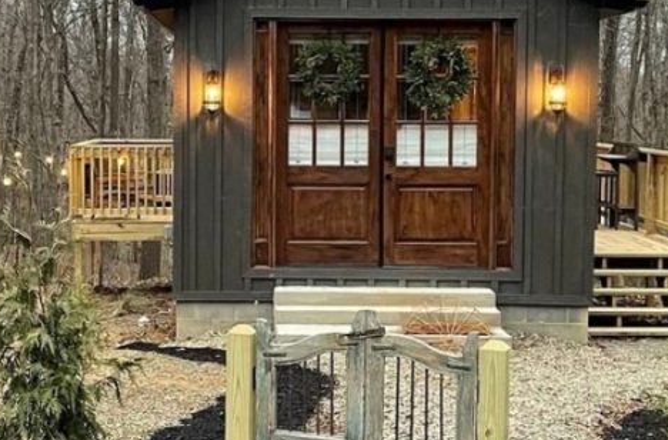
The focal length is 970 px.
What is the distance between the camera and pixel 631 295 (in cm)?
944

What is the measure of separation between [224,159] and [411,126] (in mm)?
1694

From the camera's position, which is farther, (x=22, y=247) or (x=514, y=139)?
(x=514, y=139)

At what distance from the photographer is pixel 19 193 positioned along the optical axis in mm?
18466

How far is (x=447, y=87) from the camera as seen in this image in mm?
8676

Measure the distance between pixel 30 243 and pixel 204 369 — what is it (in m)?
3.51

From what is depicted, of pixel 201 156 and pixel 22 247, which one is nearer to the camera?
pixel 22 247

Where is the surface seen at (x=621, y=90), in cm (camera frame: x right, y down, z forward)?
(775, -351, 2711)

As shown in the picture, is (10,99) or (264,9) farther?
(10,99)

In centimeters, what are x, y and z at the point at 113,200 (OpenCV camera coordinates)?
(-255, -22, 1108)

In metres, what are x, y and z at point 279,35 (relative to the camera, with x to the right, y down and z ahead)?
(-0.49, -1.65, 8.64)

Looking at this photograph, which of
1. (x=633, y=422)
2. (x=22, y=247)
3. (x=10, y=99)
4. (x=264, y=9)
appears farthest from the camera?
(x=10, y=99)

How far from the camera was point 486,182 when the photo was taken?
29.0 feet

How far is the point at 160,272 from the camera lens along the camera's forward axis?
1676 cm

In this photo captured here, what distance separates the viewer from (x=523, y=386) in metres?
7.32

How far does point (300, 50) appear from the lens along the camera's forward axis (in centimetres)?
868

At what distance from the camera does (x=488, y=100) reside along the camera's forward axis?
8.81 metres

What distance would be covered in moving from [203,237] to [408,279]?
1882 mm

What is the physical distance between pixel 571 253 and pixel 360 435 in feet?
18.4

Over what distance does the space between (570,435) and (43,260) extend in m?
3.54

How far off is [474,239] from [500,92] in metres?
1.33

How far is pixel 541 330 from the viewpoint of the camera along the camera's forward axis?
893cm

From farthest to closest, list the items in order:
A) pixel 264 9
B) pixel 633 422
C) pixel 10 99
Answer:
pixel 10 99
pixel 264 9
pixel 633 422
